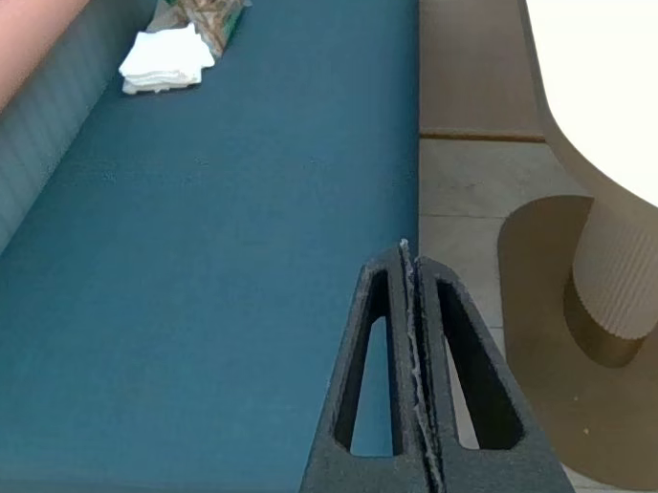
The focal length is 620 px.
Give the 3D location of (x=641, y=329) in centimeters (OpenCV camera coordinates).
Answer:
(54.1, 14.3, 106.1)

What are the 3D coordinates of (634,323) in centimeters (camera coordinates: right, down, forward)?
(52.3, 13.2, 105.0)

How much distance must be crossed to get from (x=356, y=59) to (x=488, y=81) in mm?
630

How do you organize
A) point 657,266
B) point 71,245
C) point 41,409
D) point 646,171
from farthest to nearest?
point 657,266, point 71,245, point 41,409, point 646,171

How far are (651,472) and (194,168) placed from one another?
2.844 ft

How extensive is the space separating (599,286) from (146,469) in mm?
823

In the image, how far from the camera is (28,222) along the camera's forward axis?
79.7 centimetres

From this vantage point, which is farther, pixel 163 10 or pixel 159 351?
pixel 163 10

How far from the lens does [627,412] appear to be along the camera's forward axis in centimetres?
106.7

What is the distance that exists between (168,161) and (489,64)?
95.6cm

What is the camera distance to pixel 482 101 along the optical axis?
1.609 meters

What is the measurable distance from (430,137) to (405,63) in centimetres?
62.9

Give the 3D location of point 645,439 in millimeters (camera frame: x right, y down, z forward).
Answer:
(540, 330, 1030)

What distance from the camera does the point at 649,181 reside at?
37.2cm

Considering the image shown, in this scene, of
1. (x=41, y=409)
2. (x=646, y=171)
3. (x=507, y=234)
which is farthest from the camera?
(x=507, y=234)

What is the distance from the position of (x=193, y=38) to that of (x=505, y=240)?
76.6 centimetres

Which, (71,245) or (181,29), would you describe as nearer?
(71,245)

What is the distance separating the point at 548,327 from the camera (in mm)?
1208

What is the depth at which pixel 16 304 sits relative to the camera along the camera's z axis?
695 millimetres

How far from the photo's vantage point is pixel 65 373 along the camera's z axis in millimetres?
623

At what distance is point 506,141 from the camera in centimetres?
164.6

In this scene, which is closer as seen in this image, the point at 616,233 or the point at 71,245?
the point at 71,245

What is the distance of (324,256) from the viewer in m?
0.727
